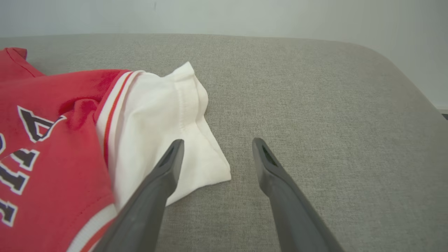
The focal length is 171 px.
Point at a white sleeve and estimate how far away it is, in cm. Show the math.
Position in the image: (168, 118)
Opposite edges: (108, 146), (209, 128)
Size in pixels = sqrt((209 - 108)^2 + (146 - 128)^2) = 103 px
Real size: about 8.0 cm
Distance from the camera = focal length * real size / size in pixels = 171 * 8.0 / 103 = 13.3 cm
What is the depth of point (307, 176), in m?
0.141
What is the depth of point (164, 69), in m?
0.217
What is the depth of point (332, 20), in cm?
39.8
